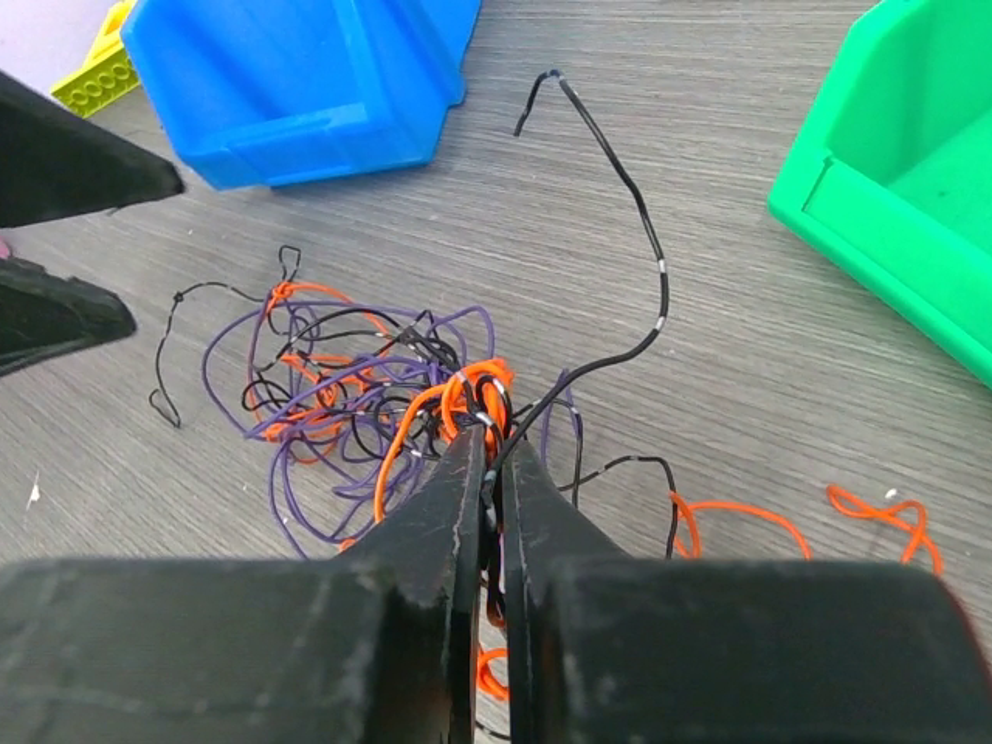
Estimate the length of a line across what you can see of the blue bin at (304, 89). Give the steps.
Actual size ≈ 17.5 cm
Edge pixels: (148, 94), (464, 94)
Apparent size = 464 - 148 = 316 px
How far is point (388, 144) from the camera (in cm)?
34.4
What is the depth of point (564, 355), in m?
0.290
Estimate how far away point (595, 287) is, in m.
0.299
